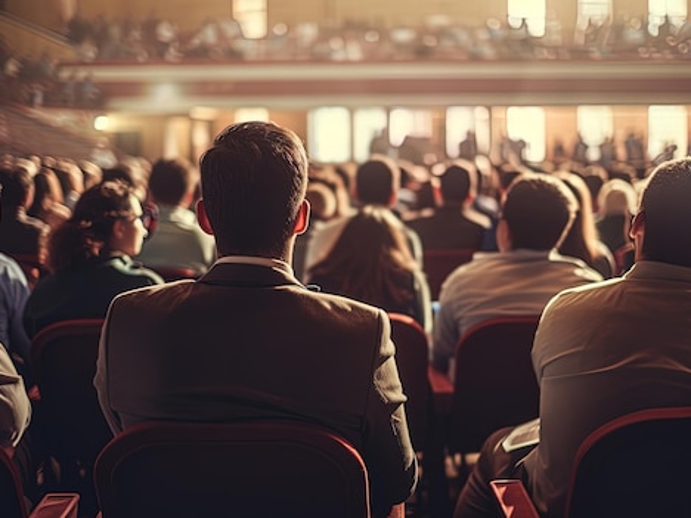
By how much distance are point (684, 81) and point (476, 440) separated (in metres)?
20.0

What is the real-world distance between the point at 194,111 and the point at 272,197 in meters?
24.6

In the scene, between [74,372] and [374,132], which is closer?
[74,372]

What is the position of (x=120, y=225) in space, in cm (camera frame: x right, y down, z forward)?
(-70, -11, 340)

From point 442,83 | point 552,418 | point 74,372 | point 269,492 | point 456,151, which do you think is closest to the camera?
point 269,492

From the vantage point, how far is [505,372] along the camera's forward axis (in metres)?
3.12

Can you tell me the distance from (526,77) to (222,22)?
24.2ft

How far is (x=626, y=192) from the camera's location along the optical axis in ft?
19.6

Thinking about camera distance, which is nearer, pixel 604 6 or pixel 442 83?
pixel 442 83

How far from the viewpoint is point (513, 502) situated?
2.02 meters

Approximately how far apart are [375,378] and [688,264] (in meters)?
0.69

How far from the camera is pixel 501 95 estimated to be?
72.3 ft

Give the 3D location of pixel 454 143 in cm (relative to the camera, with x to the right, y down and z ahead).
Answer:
(270, -287, 2687)

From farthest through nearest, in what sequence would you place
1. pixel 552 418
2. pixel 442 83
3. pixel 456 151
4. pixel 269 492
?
pixel 456 151 → pixel 442 83 → pixel 552 418 → pixel 269 492

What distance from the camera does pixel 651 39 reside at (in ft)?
75.7

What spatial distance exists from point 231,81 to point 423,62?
13.0 ft

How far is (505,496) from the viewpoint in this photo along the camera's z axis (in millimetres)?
2052

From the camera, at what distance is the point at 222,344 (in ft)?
5.75

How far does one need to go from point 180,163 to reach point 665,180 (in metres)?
3.58

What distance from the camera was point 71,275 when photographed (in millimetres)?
3295

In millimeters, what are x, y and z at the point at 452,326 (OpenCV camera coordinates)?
(346, 220, 3493)

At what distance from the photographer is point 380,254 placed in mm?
3725

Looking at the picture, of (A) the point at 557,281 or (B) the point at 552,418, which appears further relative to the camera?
(A) the point at 557,281
